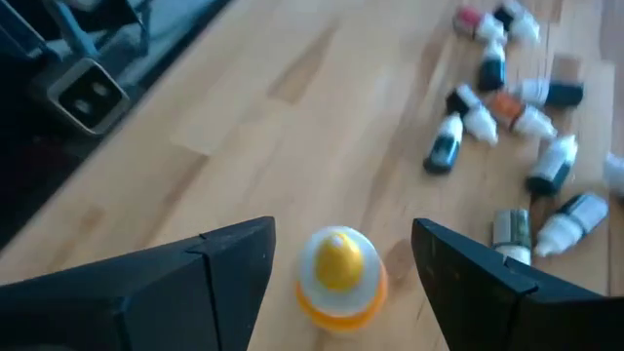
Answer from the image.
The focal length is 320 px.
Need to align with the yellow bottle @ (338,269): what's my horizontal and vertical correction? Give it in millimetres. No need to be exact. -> 4 millimeters to the left; 8 millimeters down.
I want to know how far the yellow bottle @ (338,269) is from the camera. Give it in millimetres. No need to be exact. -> 101 millimeters.
